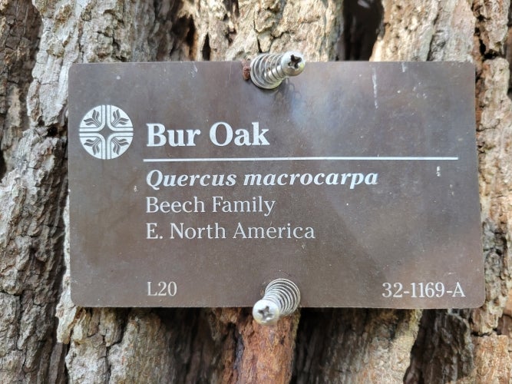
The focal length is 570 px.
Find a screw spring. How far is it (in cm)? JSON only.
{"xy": [275, 68], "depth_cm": 16.3}
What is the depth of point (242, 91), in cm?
17.7
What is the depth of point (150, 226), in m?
0.18
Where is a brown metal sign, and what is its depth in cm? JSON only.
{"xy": [275, 185], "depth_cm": 17.6}
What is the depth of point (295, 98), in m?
0.18
